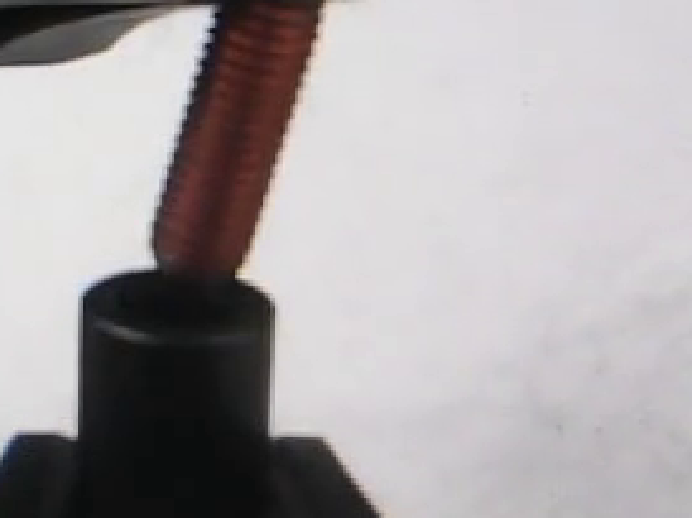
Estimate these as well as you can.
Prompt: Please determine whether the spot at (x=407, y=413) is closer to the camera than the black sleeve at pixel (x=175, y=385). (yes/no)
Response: No

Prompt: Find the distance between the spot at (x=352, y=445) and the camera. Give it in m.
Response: Approx. 0.48 m

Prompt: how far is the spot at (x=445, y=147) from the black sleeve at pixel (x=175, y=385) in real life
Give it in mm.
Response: Approx. 466 mm

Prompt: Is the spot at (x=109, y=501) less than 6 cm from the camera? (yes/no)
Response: No

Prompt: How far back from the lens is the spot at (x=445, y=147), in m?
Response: Approx. 0.56 m

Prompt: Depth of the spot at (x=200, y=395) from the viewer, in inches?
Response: Approx. 4 in

